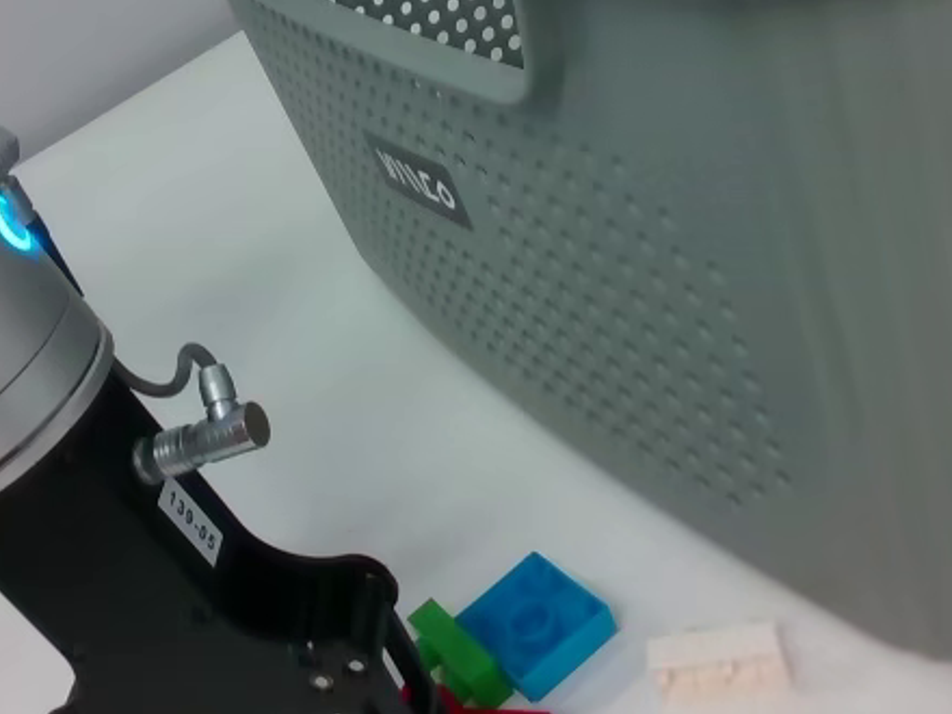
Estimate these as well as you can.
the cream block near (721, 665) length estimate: 0.032 m
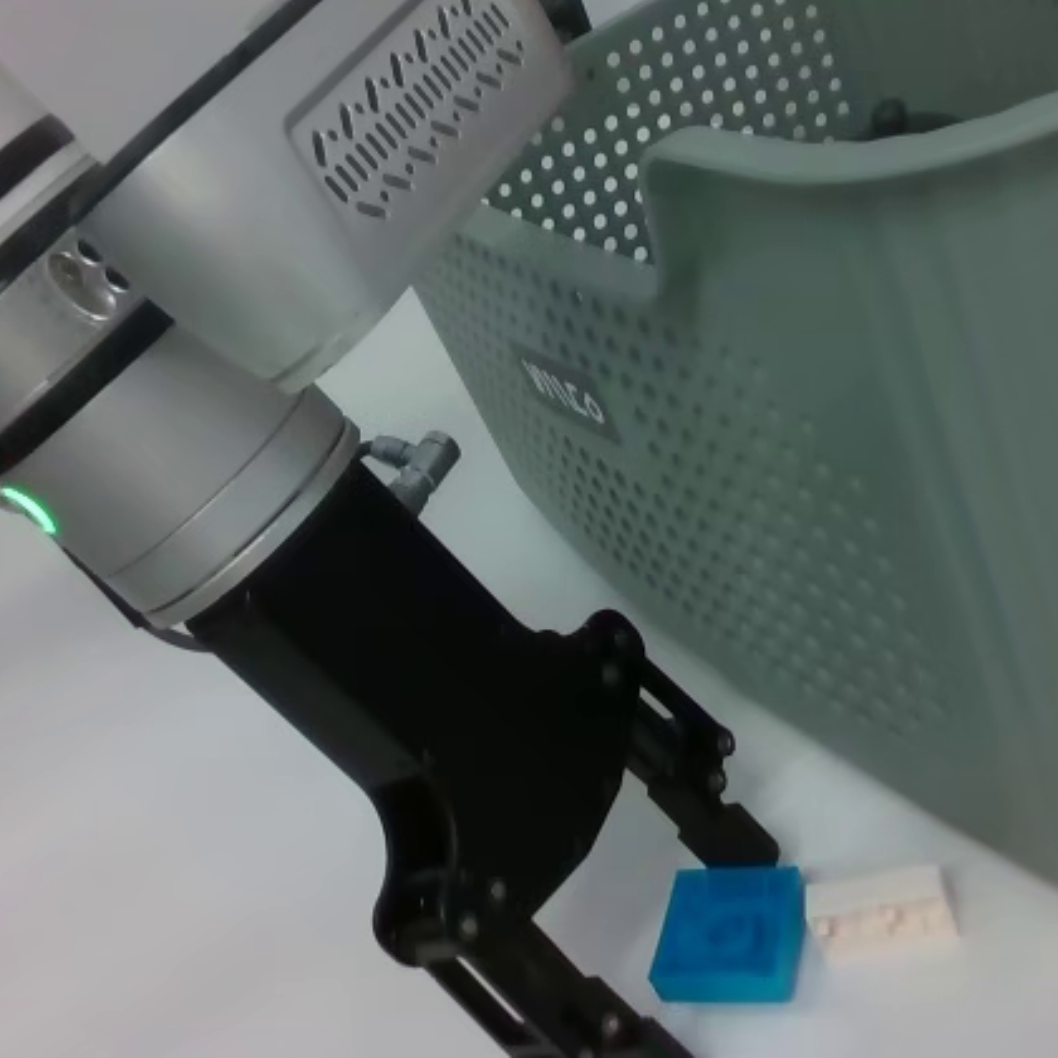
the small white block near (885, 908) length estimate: 0.033 m
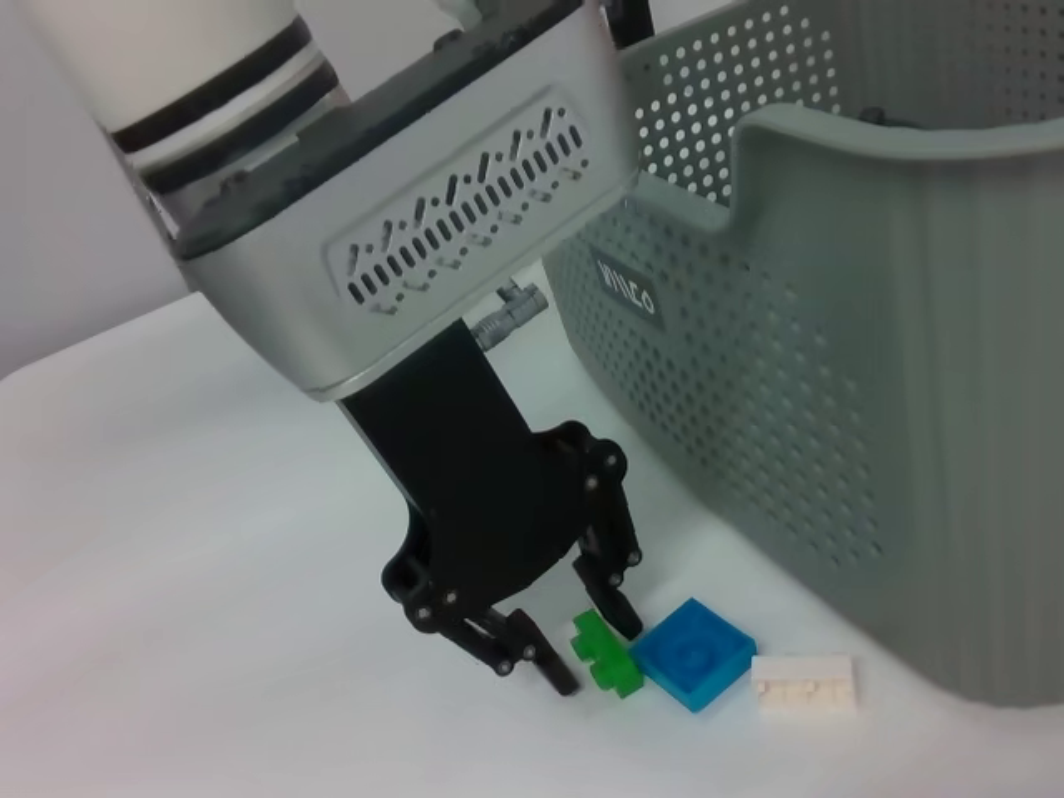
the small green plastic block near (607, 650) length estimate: 0.035 m
